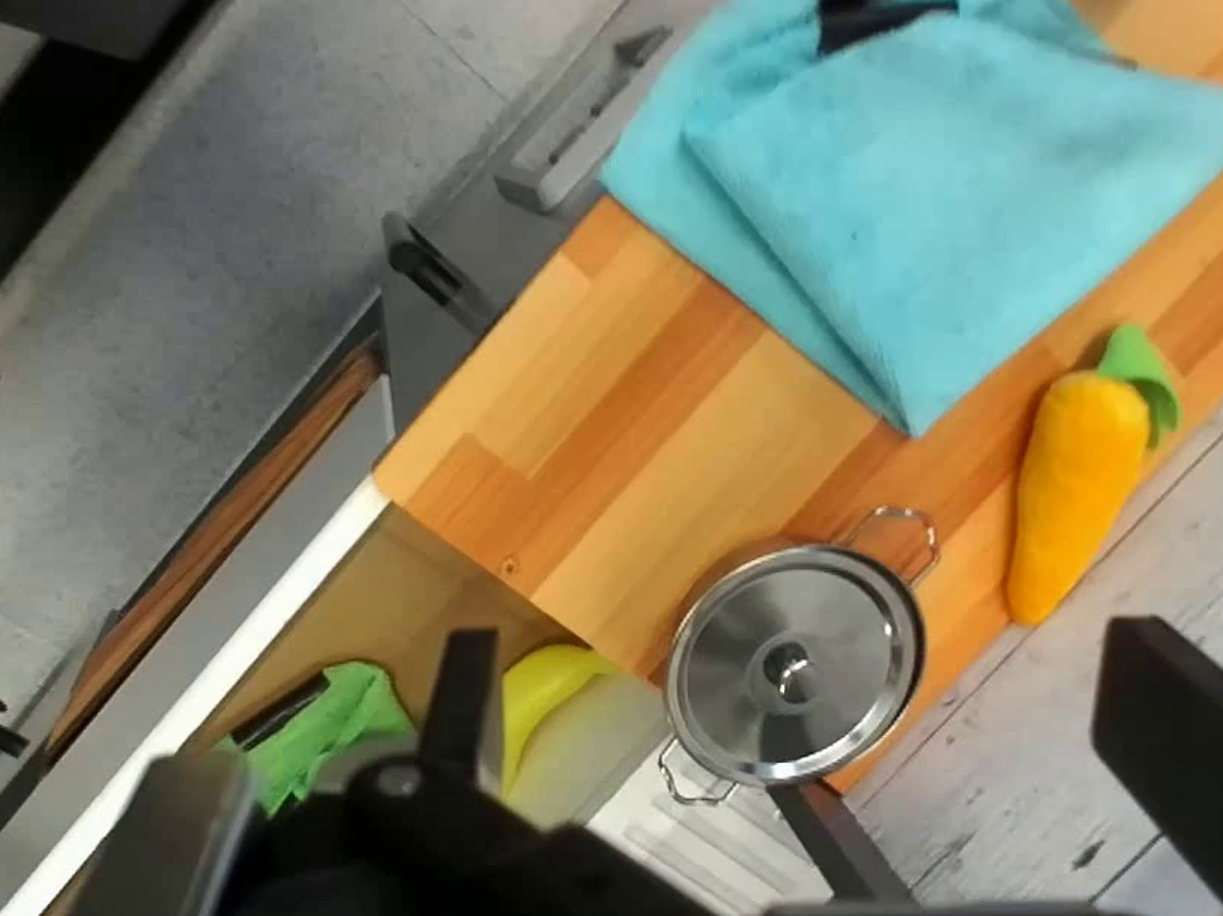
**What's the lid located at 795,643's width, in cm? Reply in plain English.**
The span of the lid located at 795,643 from edge to edge is 9.9 cm.

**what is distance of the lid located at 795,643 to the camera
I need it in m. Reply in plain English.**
The camera sees the lid located at 795,643 at a depth of 0.420 m.

